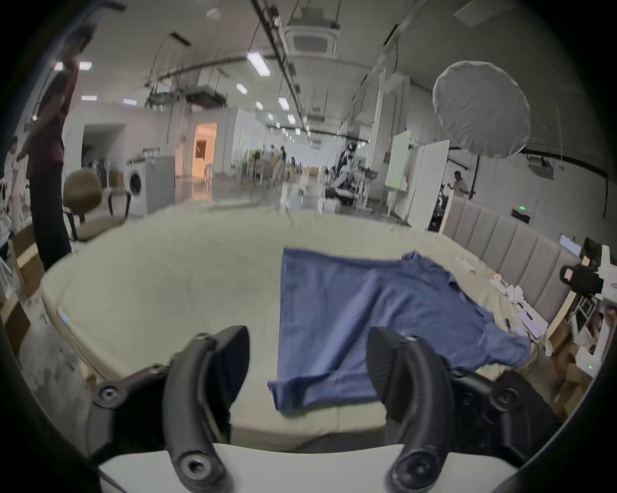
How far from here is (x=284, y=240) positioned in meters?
0.670

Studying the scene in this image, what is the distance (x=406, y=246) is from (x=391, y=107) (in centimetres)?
657.5

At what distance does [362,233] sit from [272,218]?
0.455 metres

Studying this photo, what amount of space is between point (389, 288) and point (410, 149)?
14.981 feet

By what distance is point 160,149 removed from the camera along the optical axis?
4895mm

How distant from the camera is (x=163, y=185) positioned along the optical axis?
1.886m

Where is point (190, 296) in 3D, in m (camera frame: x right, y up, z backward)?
(-0.250, -0.103, -0.326)

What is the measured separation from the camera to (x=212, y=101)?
4.757m

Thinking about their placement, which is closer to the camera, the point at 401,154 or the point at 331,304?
the point at 331,304

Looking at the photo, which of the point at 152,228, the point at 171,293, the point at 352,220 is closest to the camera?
the point at 171,293

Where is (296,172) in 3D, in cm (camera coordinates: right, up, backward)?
(-50.4, 306.8, -705.8)

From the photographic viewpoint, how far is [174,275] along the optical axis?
0.372 meters

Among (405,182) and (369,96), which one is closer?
(405,182)

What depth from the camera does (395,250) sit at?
749mm

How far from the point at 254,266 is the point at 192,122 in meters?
8.397

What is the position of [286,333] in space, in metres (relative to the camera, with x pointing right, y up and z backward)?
(-0.038, -0.149, -0.292)

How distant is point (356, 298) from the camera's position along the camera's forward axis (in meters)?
0.399

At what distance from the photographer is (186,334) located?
24.2 centimetres

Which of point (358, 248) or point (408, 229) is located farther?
point (408, 229)

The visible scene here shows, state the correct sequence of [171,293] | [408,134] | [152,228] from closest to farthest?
[171,293] < [152,228] < [408,134]

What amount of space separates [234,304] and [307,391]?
220 mm

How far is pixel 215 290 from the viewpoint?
0.361 meters

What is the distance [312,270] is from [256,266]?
0.498 ft
